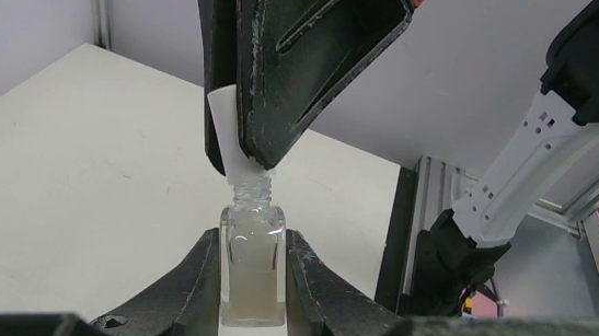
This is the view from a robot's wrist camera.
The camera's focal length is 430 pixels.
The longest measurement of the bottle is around 4.4 centimeters.
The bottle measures 1.8 centimeters across.
